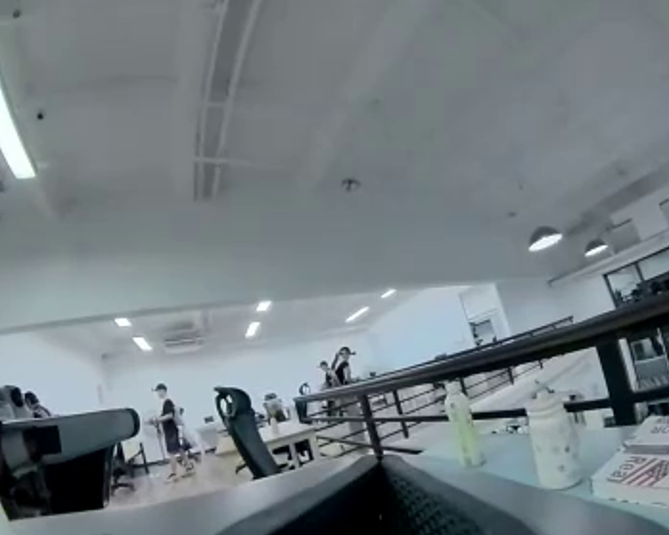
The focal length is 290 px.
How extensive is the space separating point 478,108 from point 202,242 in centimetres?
350.3

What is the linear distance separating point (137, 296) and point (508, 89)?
4552mm

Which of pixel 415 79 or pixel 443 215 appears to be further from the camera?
pixel 443 215

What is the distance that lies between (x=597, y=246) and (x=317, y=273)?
18.842ft

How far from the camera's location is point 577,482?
30.8 cm

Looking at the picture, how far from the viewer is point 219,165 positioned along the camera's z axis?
2.955m

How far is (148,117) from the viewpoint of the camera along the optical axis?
229.3 cm

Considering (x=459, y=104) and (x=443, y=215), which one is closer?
(x=459, y=104)

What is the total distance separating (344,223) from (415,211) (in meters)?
1.315

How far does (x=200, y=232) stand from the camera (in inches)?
125.25

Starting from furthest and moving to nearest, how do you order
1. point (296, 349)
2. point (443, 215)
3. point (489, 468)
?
point (296, 349)
point (443, 215)
point (489, 468)

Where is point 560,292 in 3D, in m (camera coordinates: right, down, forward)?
(5.210, 0.445, 5.473)

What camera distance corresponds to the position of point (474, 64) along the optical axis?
248.9 centimetres

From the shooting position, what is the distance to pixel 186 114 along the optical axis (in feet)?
7.651

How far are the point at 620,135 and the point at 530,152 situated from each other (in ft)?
5.350

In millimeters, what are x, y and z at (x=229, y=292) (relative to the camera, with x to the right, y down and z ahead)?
(-1151, 253, 3125)

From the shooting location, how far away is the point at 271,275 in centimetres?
337.8

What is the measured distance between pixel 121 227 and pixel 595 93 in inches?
227.04

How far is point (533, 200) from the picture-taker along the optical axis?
4.706m

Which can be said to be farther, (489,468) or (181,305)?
(181,305)

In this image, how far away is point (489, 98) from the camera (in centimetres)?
287.7

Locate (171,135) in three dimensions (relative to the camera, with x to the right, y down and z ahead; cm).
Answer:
(-153.2, -125.0, 253.4)

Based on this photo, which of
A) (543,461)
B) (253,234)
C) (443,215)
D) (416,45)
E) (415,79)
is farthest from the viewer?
(443,215)
